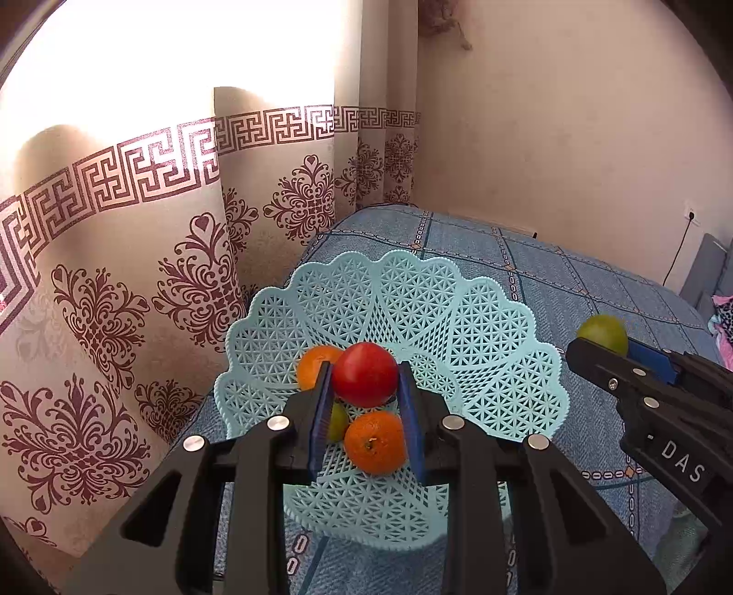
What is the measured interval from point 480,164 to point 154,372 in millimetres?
1209

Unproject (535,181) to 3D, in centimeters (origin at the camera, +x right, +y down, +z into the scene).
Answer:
(71.6, -49.3, 93.8)

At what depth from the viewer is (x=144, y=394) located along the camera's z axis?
23.3cm

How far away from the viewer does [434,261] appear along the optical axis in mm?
234

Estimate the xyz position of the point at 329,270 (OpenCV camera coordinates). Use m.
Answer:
(-0.028, -0.024, 0.229)

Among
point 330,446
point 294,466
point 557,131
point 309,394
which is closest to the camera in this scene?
point 294,466

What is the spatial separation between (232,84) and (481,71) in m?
1.01

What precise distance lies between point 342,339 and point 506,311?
13.4 centimetres

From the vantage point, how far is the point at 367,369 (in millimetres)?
108

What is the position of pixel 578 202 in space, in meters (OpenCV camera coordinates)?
(0.932, -0.422, 0.903)

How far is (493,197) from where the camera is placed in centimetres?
105.0

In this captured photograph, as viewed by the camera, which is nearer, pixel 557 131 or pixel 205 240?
pixel 205 240

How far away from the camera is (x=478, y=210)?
110.9 cm

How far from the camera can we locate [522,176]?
0.95 meters

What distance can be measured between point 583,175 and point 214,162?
51.07 inches

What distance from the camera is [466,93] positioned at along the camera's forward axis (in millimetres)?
824

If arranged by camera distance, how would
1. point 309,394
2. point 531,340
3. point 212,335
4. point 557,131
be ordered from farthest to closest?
point 557,131 > point 212,335 > point 531,340 > point 309,394

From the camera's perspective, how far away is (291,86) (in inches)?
10.75

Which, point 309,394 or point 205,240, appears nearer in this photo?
point 309,394

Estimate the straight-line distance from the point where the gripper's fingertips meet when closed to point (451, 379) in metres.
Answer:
0.11

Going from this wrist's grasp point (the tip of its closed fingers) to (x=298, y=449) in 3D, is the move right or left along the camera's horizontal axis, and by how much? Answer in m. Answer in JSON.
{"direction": "left", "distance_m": 0.018}

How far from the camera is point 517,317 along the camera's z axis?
193 mm

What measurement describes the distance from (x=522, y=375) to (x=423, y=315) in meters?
0.10

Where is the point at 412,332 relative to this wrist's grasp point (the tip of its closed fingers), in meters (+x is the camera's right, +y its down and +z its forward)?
(0.042, -0.007, 0.106)

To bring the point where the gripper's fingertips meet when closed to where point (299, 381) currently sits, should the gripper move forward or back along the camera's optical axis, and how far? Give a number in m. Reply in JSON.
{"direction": "forward", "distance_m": 0.044}

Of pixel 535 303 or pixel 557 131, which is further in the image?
pixel 557 131

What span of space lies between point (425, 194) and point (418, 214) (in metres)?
0.77
